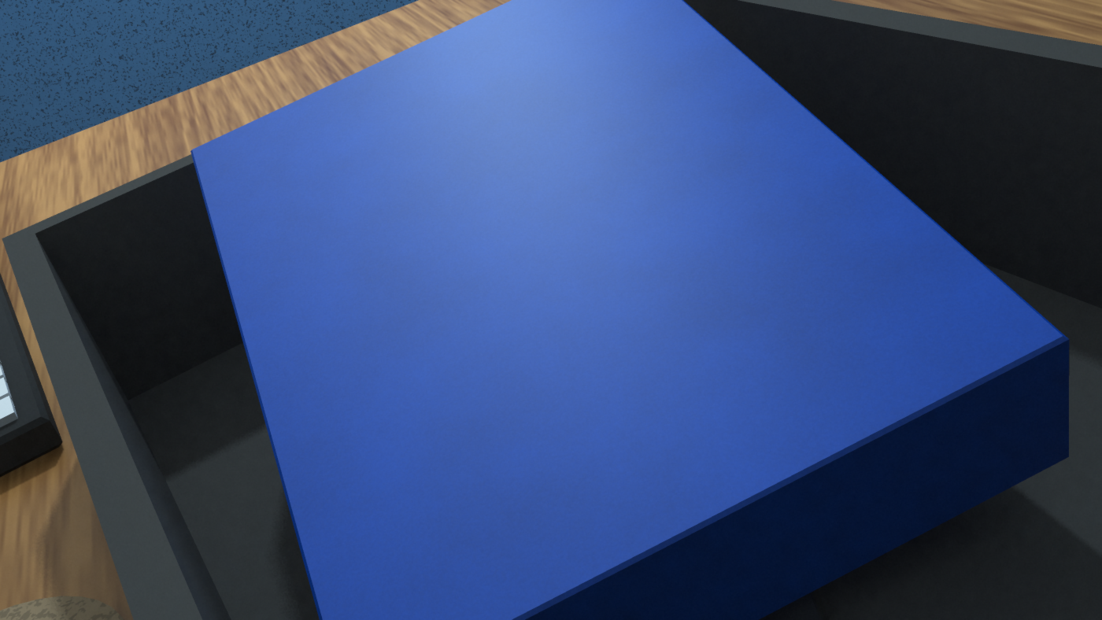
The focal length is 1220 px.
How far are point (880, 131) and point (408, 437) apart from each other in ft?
0.643

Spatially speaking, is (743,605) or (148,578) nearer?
(148,578)

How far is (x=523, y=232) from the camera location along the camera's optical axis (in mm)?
309

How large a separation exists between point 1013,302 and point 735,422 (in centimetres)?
6.1

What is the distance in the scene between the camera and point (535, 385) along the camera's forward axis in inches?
10.60

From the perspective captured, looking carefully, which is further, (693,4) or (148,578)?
(693,4)

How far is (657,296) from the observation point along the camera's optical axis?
278mm

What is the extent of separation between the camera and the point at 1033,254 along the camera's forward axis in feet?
1.142

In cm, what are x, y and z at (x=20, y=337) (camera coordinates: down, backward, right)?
(1.2, -51.6, -22.4)

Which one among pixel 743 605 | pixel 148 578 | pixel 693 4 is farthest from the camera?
pixel 693 4

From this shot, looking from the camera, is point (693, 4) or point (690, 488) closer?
point (690, 488)

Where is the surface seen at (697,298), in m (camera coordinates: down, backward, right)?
(-0.003, -0.274, 0.033)

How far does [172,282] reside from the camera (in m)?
0.447

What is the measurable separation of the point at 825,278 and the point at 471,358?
0.082m

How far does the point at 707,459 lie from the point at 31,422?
29.2 centimetres

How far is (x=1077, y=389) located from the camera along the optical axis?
309 mm

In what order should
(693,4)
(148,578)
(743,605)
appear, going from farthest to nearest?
(693,4), (743,605), (148,578)

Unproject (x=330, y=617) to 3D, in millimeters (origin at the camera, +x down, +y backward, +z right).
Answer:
(60, -240, -43)

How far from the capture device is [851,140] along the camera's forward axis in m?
0.399

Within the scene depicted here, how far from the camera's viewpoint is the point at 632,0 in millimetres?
375

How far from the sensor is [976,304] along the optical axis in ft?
0.818

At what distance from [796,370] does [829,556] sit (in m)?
0.039

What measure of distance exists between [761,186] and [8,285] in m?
0.446
